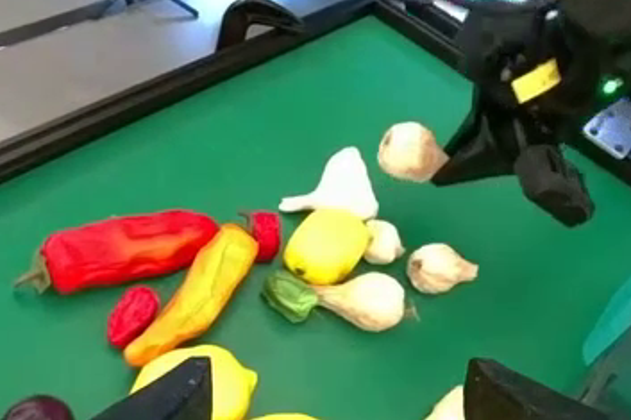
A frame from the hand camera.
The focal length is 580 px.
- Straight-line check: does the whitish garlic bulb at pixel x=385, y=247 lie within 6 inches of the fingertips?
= no
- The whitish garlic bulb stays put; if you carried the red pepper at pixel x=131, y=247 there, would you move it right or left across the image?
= right
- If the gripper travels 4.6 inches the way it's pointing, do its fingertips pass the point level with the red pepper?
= no
